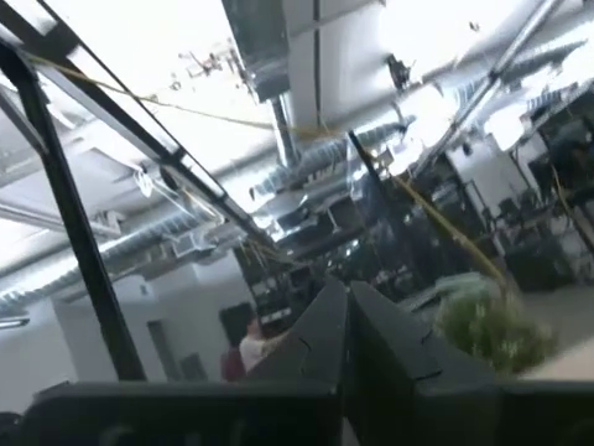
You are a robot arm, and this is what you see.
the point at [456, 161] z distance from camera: 4.88 meters
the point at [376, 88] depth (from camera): 4.33 meters
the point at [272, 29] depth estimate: 2.62 meters
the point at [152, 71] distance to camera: 2.89 meters
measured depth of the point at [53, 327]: 4.88 meters
